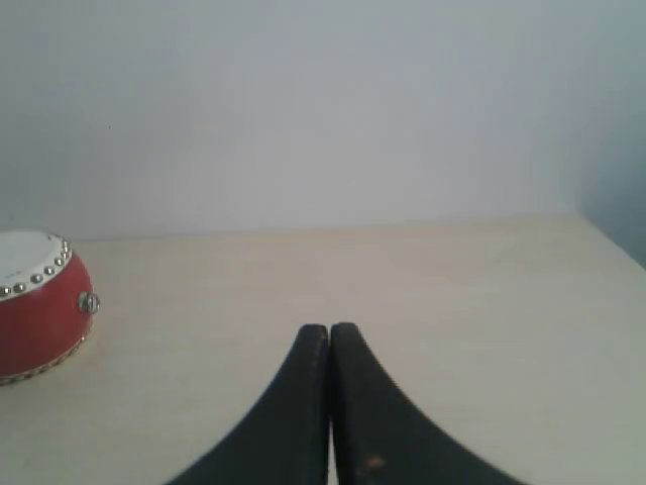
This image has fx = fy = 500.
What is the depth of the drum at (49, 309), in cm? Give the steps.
True size ≈ 12.8 cm
Opposite edges: (49, 233), (49, 368)
Apparent size = 368 - 233 = 135 px
Distance from the camera = focal length * true size / apparent size = 500 * 12.8 / 135 = 47.4 cm
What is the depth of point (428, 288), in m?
0.556
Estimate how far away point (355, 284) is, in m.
0.567
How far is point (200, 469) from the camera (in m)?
0.064
